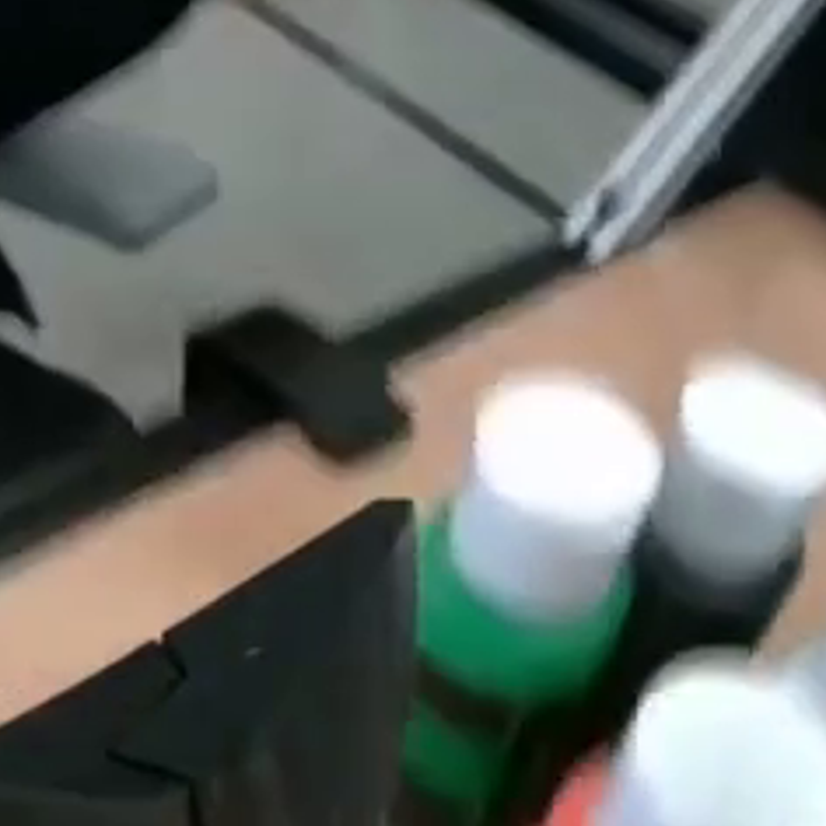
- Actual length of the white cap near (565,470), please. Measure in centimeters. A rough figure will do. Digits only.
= 4
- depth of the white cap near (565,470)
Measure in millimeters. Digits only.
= 155
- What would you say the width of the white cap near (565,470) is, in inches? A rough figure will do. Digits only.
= 1
